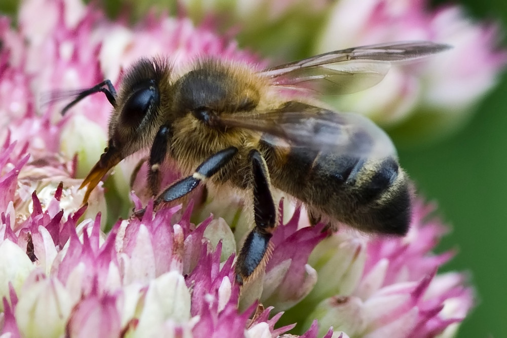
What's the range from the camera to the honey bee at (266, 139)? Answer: 4 centimeters
